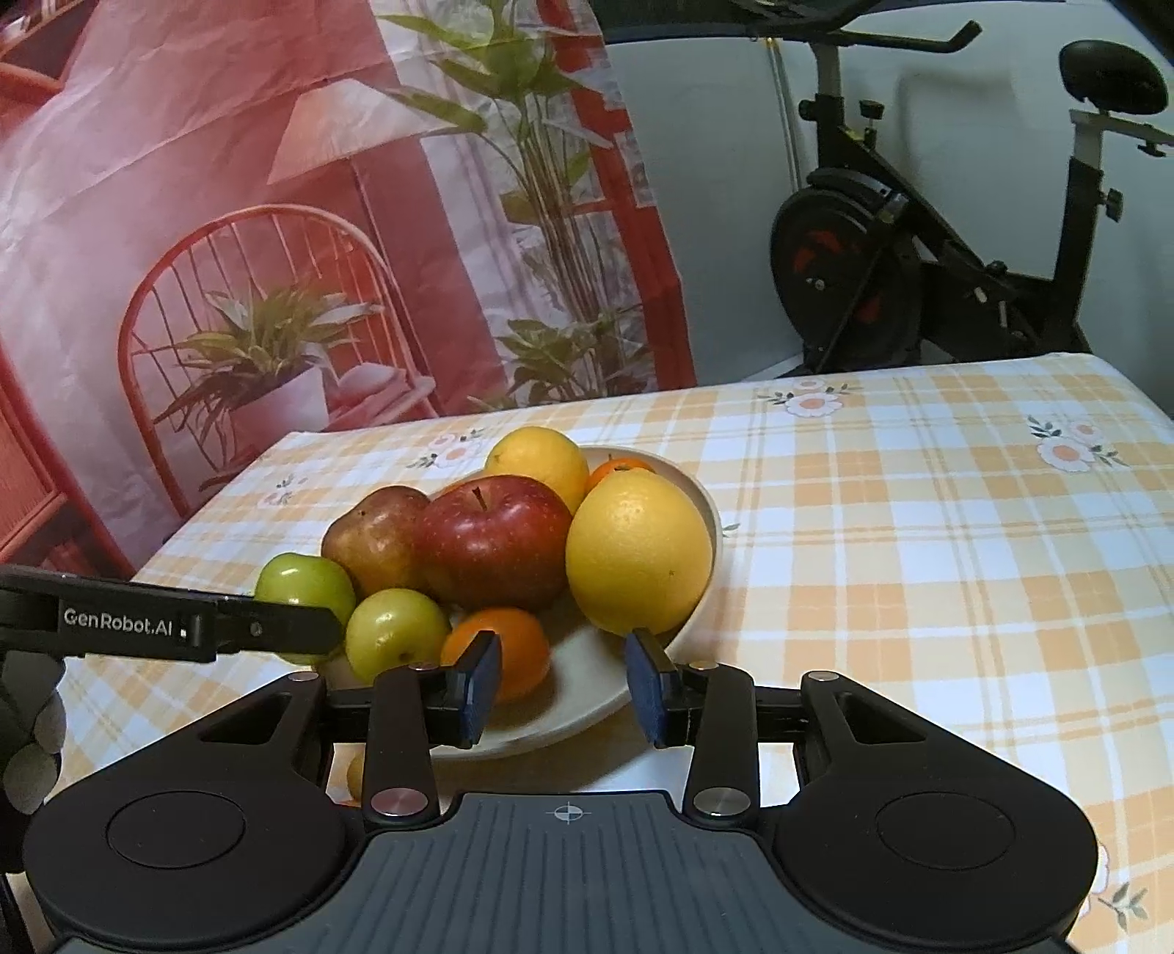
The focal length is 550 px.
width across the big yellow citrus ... 5 centimeters
